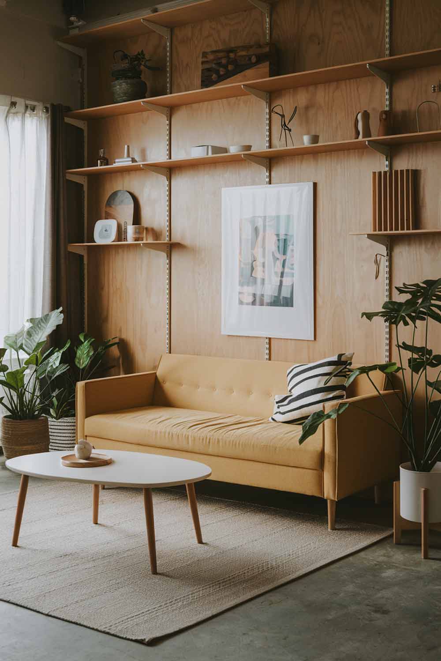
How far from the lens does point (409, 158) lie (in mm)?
4375

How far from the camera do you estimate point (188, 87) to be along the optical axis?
210 inches

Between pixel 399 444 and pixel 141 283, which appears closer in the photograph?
pixel 399 444

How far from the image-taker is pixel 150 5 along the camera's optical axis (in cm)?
546

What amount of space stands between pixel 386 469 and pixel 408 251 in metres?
1.21

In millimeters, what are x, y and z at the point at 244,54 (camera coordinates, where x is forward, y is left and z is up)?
(4887, -149, 1713)

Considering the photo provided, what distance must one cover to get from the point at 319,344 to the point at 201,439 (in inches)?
40.3

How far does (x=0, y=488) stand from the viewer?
4629mm

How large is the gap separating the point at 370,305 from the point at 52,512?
83.0 inches

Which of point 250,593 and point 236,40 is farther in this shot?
point 236,40

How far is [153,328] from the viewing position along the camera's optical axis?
555cm

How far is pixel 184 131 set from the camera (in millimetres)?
5355

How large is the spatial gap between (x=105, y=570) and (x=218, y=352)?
220cm

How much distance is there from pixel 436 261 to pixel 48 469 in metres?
2.33

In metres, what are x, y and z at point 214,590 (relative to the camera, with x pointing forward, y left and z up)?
(3.03, 0.02, -1.00)

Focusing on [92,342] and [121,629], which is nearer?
[121,629]

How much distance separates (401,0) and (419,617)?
3.28 metres

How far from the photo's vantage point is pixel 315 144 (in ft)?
14.7

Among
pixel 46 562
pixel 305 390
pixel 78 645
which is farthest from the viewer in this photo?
pixel 305 390

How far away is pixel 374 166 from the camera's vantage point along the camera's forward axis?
4.52 meters

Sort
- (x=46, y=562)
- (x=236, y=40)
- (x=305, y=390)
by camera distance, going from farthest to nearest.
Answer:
(x=236, y=40)
(x=305, y=390)
(x=46, y=562)

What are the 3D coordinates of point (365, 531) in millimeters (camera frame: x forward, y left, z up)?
(3793, -699, -969)

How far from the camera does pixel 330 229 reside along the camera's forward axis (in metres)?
4.70
